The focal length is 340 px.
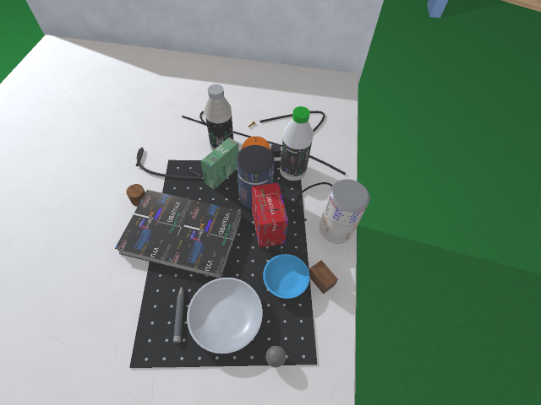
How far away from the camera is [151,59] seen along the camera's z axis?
940mm

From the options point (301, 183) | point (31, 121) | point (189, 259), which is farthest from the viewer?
point (31, 121)

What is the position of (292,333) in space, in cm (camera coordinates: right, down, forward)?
(3.6, 21.3, 55.3)

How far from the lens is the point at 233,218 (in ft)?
2.105

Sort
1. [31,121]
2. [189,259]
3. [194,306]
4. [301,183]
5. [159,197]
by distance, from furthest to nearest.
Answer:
[31,121] → [301,183] → [159,197] → [189,259] → [194,306]

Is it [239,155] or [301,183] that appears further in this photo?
[301,183]

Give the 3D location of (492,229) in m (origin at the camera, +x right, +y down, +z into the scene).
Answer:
(1.045, 0.129, 1.610)

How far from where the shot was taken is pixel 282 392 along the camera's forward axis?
508 millimetres

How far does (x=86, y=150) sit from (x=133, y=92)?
20.6 cm

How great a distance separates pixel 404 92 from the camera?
2142 millimetres

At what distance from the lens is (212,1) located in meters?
0.846

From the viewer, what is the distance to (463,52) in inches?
94.72

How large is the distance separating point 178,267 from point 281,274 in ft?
0.601

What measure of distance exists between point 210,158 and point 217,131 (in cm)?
7.9

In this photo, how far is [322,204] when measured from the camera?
2.285 feet

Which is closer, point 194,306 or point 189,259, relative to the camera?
point 194,306

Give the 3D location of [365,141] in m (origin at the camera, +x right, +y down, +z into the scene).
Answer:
(0.528, -0.340, 1.897)

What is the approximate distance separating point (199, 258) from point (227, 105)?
30.4cm

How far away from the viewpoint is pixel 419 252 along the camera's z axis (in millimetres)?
1530

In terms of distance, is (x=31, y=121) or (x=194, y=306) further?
(x=31, y=121)

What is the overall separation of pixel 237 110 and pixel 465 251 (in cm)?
127.1

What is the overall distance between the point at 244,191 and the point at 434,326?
3.679 feet

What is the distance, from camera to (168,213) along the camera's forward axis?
642 mm
